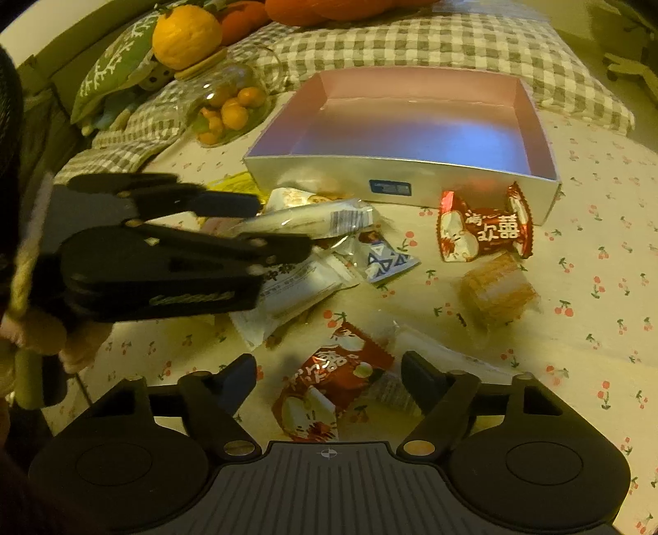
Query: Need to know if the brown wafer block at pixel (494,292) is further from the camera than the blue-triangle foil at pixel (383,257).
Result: no
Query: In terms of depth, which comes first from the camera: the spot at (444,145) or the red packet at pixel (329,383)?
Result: the red packet at pixel (329,383)
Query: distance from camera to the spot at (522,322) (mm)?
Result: 167 millimeters
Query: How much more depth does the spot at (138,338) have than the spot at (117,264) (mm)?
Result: 156 millimeters
